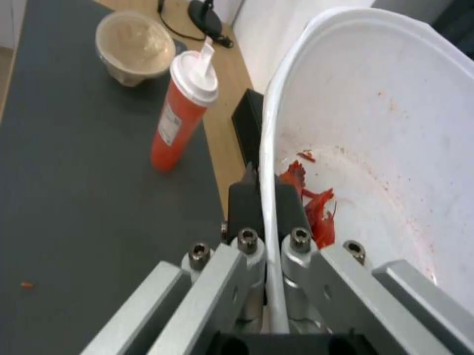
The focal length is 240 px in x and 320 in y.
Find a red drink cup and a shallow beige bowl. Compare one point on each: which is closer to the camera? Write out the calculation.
Red drink cup: at (181, 115), depth ≈ 42.7 cm
Shallow beige bowl: at (134, 47), depth ≈ 61.2 cm
Comparison: 42.7 < 61.2
Closer: red drink cup
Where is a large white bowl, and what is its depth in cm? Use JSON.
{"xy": [375, 123], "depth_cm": 20.0}
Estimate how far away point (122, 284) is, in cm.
38.3
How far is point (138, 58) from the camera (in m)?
0.620
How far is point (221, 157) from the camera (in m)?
0.650
